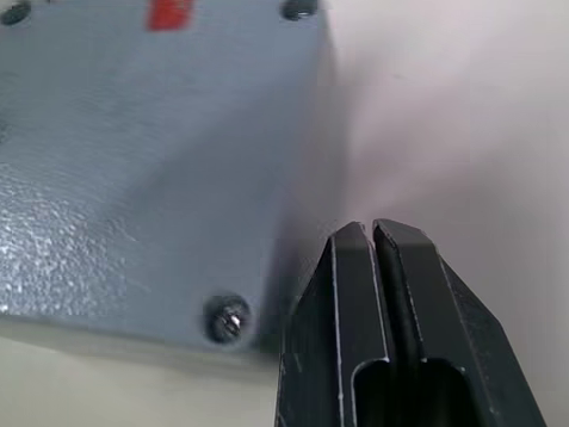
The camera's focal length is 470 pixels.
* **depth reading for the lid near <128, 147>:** 88 mm
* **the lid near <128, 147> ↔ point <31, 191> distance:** 18 mm
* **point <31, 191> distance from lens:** 86 mm
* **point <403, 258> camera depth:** 76 mm
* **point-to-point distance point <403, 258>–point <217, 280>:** 30 mm
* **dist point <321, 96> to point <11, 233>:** 60 mm
